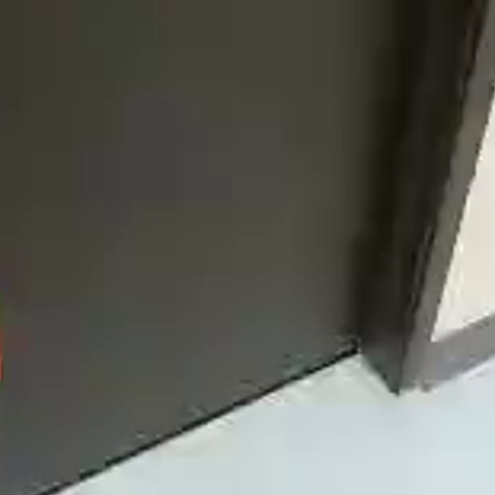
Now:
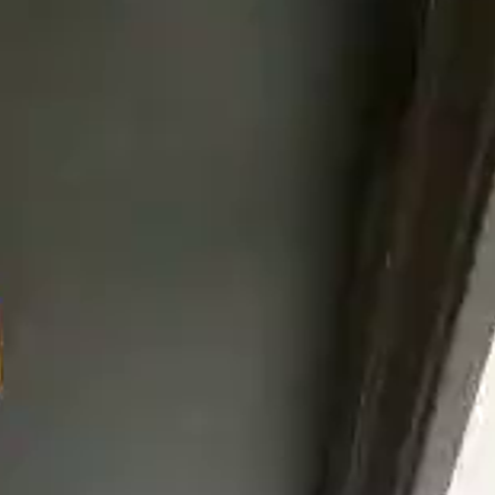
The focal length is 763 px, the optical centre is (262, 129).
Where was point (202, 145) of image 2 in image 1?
out of view
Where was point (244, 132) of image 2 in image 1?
out of view
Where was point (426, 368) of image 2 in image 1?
out of view
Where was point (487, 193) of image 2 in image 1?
out of view
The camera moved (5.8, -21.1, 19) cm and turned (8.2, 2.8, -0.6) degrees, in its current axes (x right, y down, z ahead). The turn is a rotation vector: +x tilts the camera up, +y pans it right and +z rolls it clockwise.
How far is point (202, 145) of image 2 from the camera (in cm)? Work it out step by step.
Same point in image 1: out of view, so can't triangulate
Depth ~ 38.6 cm
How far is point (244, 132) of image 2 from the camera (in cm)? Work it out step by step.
Same point in image 1: out of view, so can't triangulate
Depth ~ 39.7 cm
